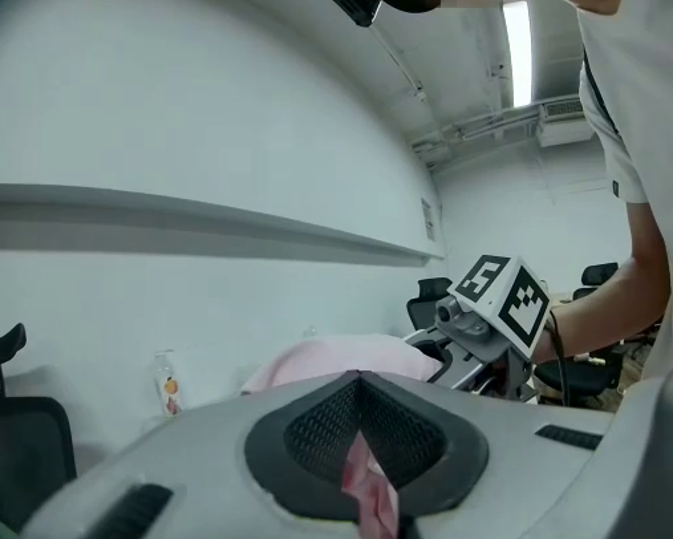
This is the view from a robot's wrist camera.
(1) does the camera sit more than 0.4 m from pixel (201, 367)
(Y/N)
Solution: Y
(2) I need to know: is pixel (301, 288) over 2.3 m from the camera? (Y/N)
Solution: N
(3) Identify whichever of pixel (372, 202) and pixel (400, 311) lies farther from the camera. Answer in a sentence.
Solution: Pixel (400, 311) sits farther back.
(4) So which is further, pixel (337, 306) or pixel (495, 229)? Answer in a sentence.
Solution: I'd go with pixel (495, 229).
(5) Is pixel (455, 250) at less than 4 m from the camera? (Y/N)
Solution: Y
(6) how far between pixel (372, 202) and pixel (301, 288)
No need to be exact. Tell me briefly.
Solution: About 0.8 m apart.
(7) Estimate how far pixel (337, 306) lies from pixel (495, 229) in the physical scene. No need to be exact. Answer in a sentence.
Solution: That's roughly 2.6 m.
